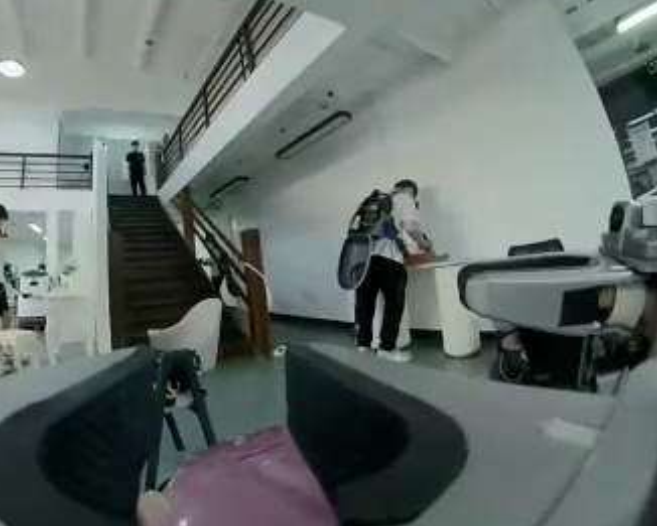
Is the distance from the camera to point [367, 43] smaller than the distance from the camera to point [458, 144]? yes
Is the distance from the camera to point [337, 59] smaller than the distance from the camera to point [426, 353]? yes
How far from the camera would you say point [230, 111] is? approximately 2.92 metres
